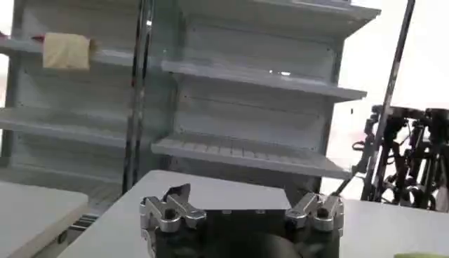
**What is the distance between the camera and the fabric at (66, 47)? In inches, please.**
about 37.9 inches

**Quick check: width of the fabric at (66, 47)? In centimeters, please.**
about 18.7 centimeters

